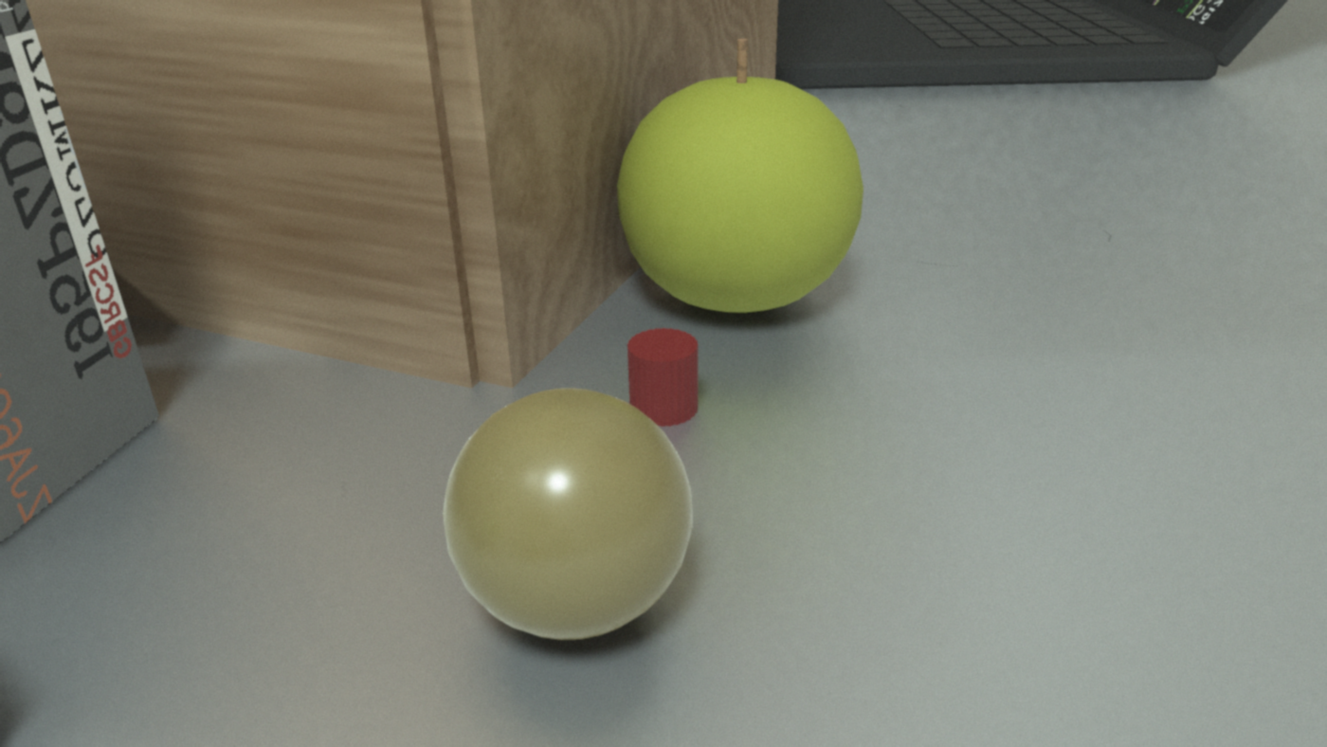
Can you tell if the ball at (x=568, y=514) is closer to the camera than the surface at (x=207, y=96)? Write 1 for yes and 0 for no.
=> 1
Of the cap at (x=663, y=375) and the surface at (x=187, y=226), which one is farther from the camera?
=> surface at (x=187, y=226)
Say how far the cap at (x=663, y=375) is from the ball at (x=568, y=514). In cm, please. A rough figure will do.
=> 7
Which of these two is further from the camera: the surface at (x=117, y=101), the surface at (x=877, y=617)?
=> surface at (x=117, y=101)
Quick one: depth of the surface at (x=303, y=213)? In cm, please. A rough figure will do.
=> 23
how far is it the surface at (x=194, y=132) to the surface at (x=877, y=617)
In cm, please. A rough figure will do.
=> 19
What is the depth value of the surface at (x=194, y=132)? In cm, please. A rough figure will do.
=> 23
